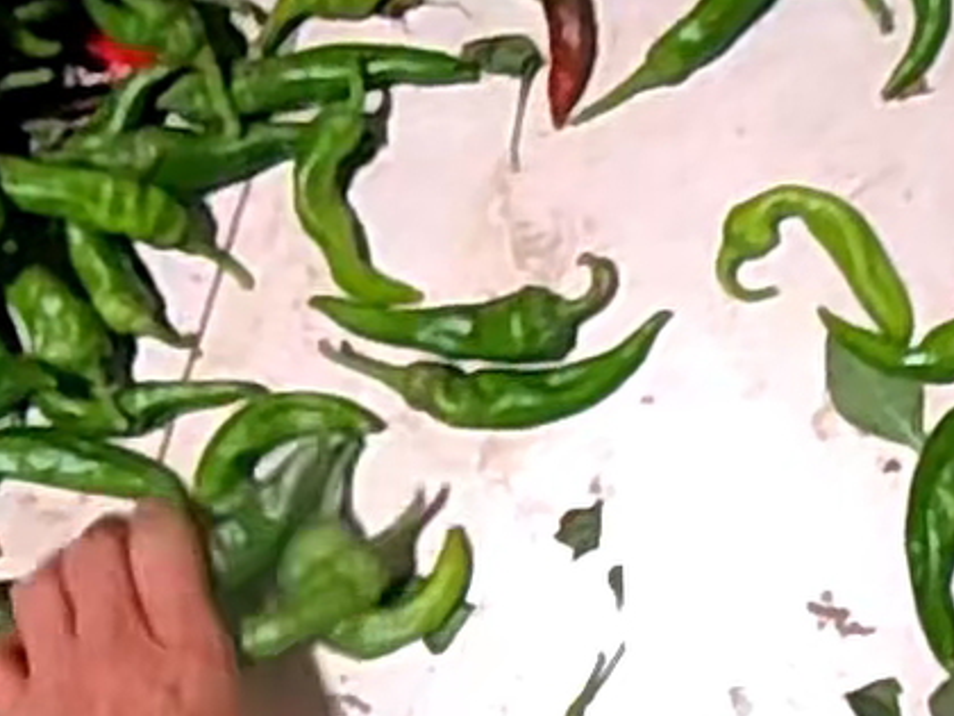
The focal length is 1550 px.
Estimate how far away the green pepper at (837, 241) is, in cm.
52.1
